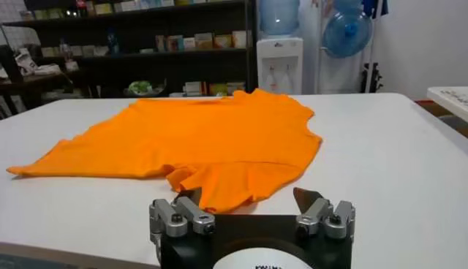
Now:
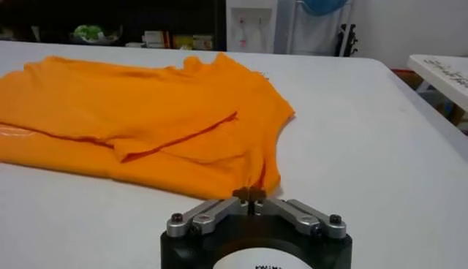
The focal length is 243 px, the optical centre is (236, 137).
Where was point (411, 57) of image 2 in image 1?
[429, 89]
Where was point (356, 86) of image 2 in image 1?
[382, 116]
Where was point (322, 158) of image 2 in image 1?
[359, 169]
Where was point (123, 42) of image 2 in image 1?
[167, 92]
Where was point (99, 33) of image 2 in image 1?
[148, 87]
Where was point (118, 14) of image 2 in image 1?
[164, 70]
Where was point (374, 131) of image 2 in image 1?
[400, 149]
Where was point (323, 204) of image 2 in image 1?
[363, 199]
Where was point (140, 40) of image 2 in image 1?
[181, 90]
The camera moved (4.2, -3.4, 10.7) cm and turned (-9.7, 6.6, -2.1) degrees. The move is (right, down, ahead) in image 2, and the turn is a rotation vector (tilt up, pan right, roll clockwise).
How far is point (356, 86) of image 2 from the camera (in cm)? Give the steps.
Same point in image 1: (382, 116)
Lens distortion: small
Corrected for the turn = (382, 116) rotated by (9.7, -6.6, 2.1) degrees = (351, 81)
Shift in x = 351 - 356 = -5 px, too small to triangulate
Estimated depth: about 45.7 cm
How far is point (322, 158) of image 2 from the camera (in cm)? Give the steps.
Same point in image 1: (359, 169)
Lens distortion: small
Corrected for the turn = (359, 169) rotated by (9.7, -6.6, 2.1) degrees = (324, 131)
Shift in y = 131 - 158 = -27 px
Pixels from centre = 131 - 137 = -6 px
Depth = (focal length * move down - pixels from centre * move ahead) / shift = (243 * (-3.4) - (-6) * 10.7) / (-27) = (-826.2 - (-64.2)) / (-27) = -762 / (-27) = 28.2 cm
